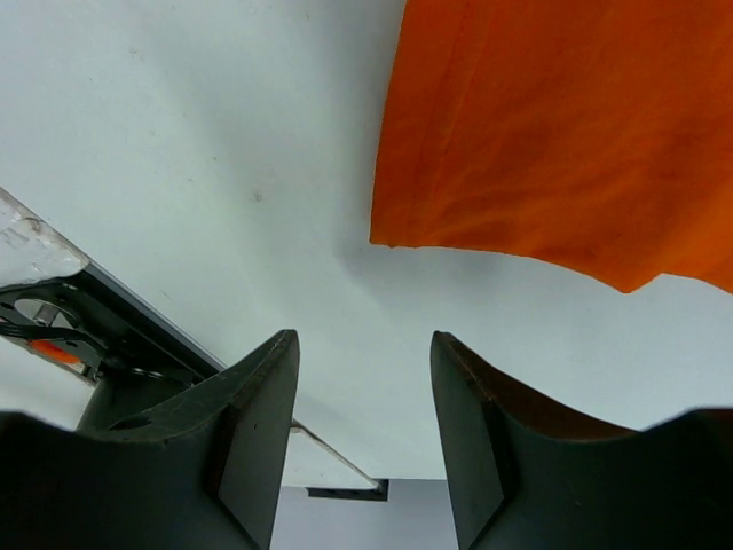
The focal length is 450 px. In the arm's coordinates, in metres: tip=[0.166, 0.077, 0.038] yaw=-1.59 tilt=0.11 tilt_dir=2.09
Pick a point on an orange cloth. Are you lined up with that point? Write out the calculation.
Orange cloth: pixel (558, 131)
Going straight down, the gripper lands at: (372, 253)
Offset right in the picture ~ 0.050 m
Offset up in the picture ~ 0.059 m
Picture right, in the arm's axes = (cos(yaw), sin(yaw)) = (cos(-1.59), sin(-1.59)) = (-0.019, -1.000)
Picture up, in the arm's axes = (-sin(yaw), cos(yaw)) = (1.000, -0.019)
Move = offset right * picture right + offset up * picture up = 0.050 * (-0.019, -1.000) + 0.059 * (1.000, -0.019) = (0.058, -0.051) m
New position = tip + move = (0.166, 0.077) + (0.058, -0.051) = (0.224, 0.026) m
Distance to move = sqrt(0.058**2 + (-0.051)**2) = 0.077 m
Lined up (within 0.02 m)? 0.077 >= 0.02, so no
